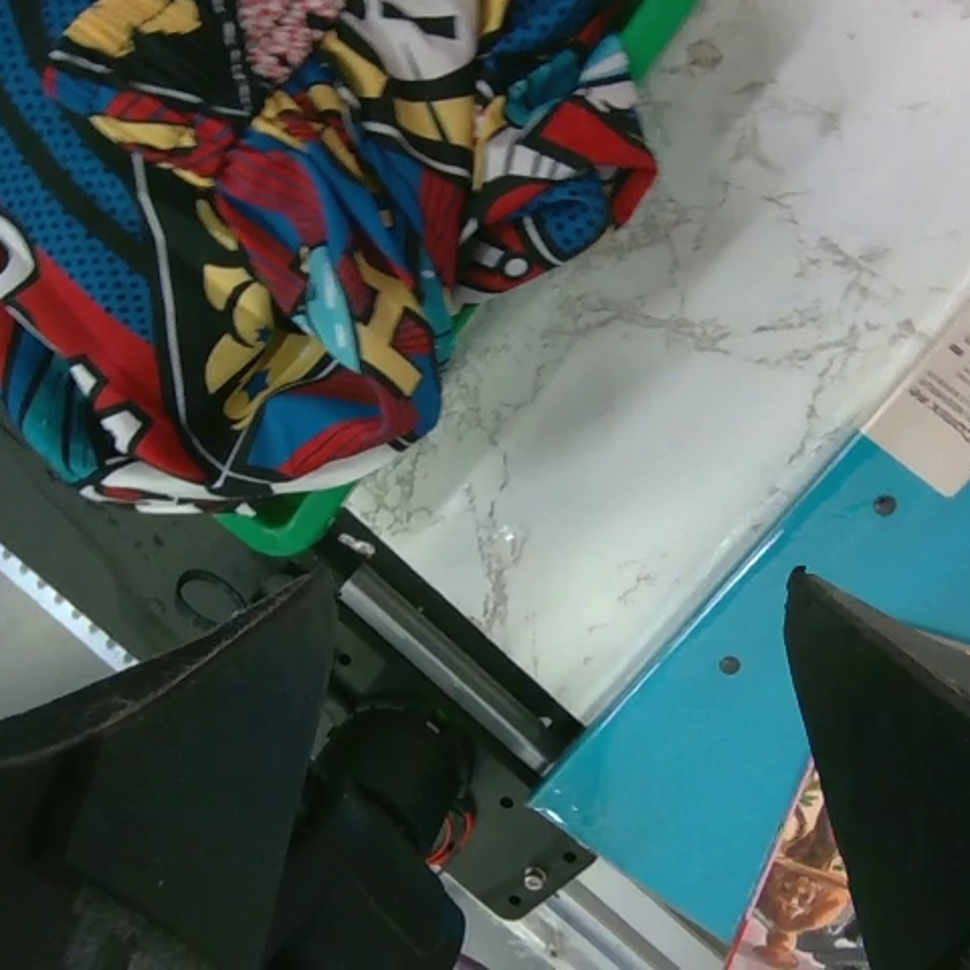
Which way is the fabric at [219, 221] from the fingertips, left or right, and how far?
Left 9.5 centimeters
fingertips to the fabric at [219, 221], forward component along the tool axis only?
12.0 centimeters
